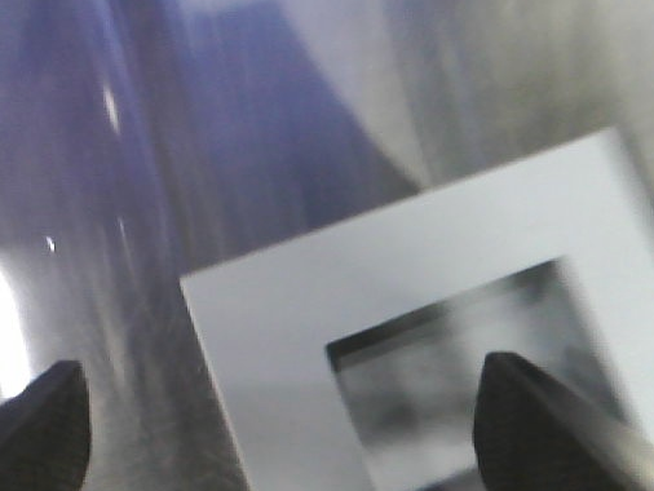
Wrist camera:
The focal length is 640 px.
Question: For point (175, 282) and point (650, 290), whose distance to the camera is larger?
Answer: Point (175, 282)

Question: Which is at less depth: point (513, 0) or point (176, 465)?
Answer: Point (176, 465)

Question: Which is nearer to us in this shot, point (619, 49) or point (56, 393)?
Answer: Point (56, 393)

Question: Depth of point (195, 469) from the viewer in cm? Round it.
Answer: About 18 cm

